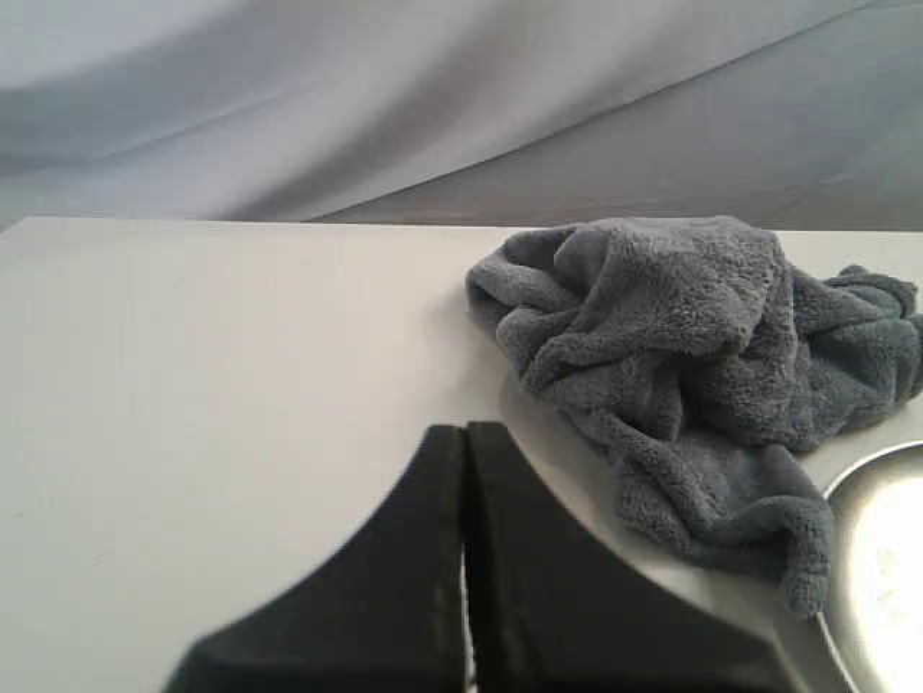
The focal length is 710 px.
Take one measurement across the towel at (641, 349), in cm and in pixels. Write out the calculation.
Physical size ≈ 26.4 cm
Opposite edges: (469, 270), (831, 438)
Size in the image = sqrt((831 - 469)^2 + (438 - 270)^2) = 399 px
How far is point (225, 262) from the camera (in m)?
0.637
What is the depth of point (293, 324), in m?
0.541
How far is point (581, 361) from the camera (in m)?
0.384
